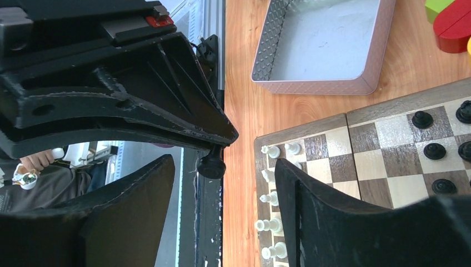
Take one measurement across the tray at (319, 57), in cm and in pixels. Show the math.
Real size ~ 18.1 cm
Edge pixels: (258, 47), (385, 47)
Size in the image = 385 - 258 = 127 px
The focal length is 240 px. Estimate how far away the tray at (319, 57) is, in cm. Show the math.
Distance = focal length * real size / size in the image = 240 * 18.1 / 127 = 34.2 cm
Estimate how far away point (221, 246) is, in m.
0.413
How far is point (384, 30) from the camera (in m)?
0.284
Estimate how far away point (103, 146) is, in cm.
88.7
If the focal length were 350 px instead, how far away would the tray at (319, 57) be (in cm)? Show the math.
Distance = focal length * real size / size in the image = 350 * 18.1 / 127 = 49.9 cm
